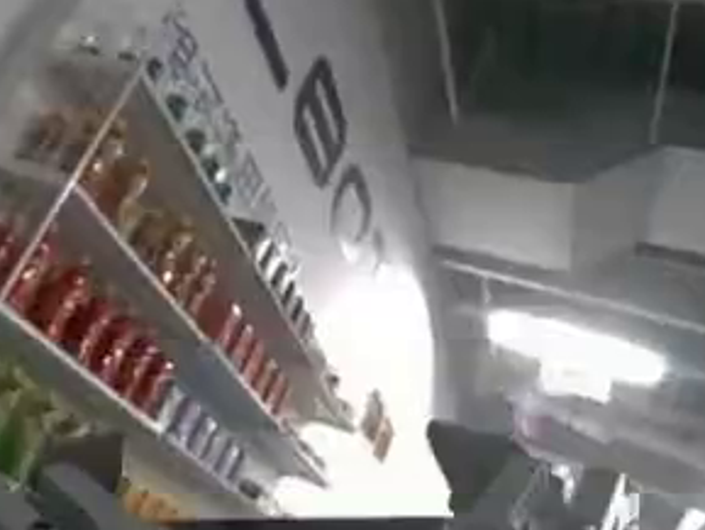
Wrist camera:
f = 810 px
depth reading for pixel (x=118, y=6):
6.9 feet
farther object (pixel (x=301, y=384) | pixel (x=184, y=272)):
Pixel (x=301, y=384)
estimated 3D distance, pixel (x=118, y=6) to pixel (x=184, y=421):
5.3 feet
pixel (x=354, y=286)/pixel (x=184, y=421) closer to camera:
Pixel (x=184, y=421)
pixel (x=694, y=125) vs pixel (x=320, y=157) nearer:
Pixel (x=320, y=157)
